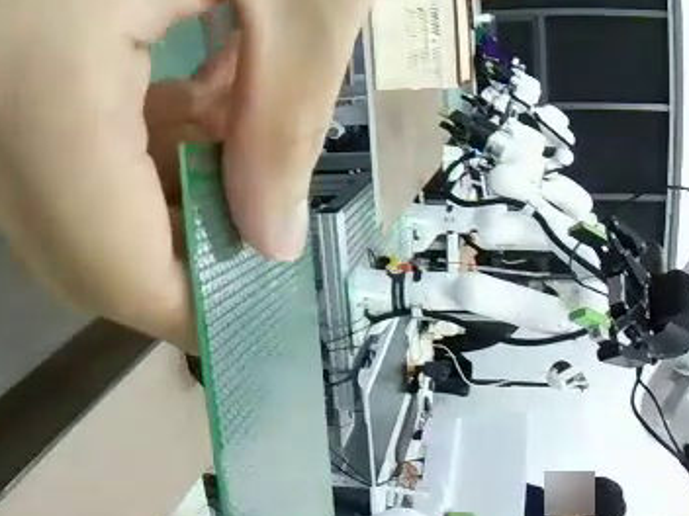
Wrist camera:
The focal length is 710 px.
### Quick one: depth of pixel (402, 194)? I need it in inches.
I'd estimate 76.2 inches.

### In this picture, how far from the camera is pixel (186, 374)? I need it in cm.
Estimated at 77.7 centimetres.

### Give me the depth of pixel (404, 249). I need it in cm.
Approximately 243.8 centimetres.

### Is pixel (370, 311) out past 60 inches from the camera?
Yes.

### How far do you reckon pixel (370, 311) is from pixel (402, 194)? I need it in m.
That's roughly 0.338 metres.

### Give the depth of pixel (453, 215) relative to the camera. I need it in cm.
Depth: 256.0 centimetres.

